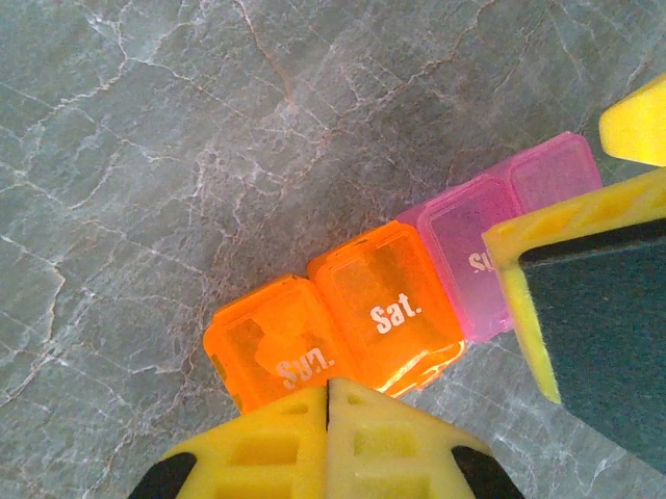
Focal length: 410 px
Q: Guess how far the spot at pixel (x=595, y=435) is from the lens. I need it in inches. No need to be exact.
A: 6
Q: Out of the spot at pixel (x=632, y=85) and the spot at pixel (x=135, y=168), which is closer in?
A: spot at pixel (x=135, y=168)
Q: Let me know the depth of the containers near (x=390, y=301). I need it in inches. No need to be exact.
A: 4
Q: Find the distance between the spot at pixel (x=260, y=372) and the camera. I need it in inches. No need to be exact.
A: 4
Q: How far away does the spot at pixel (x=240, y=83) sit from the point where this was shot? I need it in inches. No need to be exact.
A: 4
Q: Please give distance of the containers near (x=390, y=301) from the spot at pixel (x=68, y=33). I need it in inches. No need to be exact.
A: 4
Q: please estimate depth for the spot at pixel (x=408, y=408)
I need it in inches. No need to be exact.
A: 3
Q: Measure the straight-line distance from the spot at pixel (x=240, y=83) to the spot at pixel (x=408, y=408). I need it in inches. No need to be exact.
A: 4
